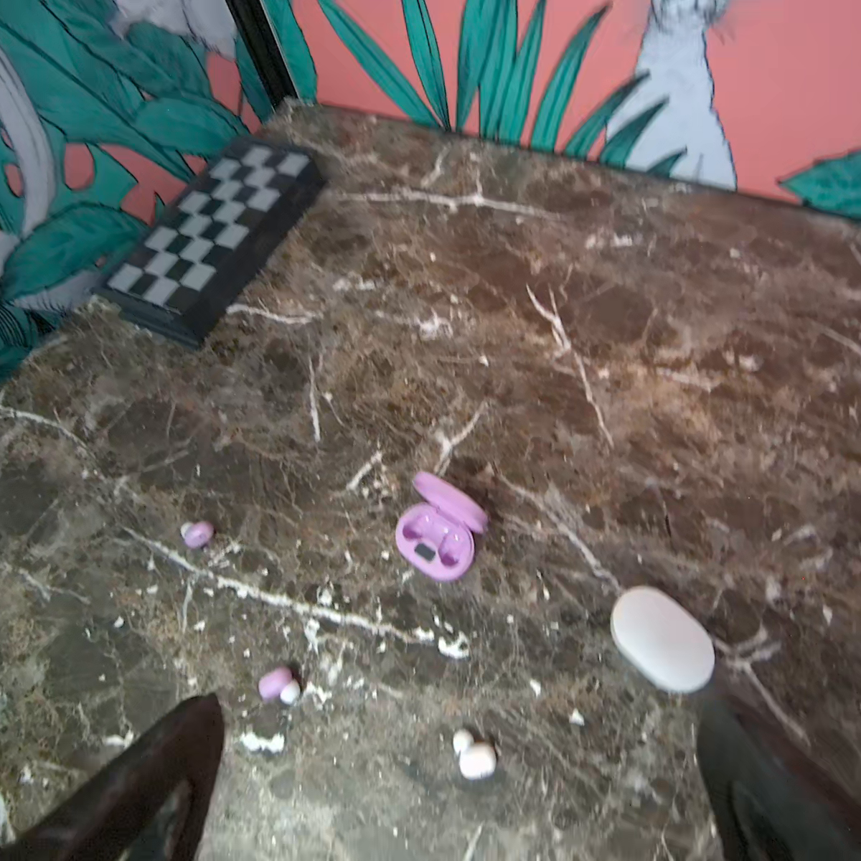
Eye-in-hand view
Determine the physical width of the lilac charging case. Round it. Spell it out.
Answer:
Five centimetres
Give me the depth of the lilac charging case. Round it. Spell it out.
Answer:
Thirty-four centimetres
